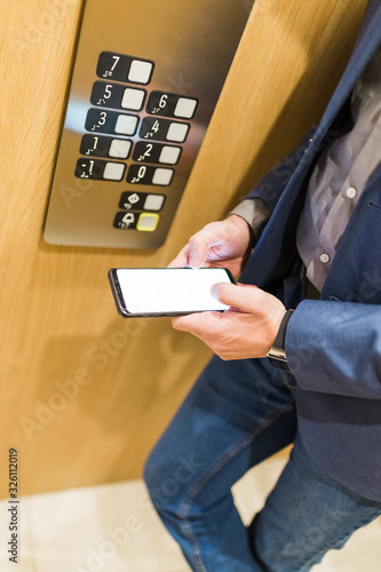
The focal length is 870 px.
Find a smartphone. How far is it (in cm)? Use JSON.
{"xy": [166, 291], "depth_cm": 101.7}
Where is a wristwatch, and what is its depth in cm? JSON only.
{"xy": [280, 341], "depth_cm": 98.7}
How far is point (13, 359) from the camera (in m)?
1.210
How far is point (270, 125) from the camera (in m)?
1.124
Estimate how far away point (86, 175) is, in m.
1.047
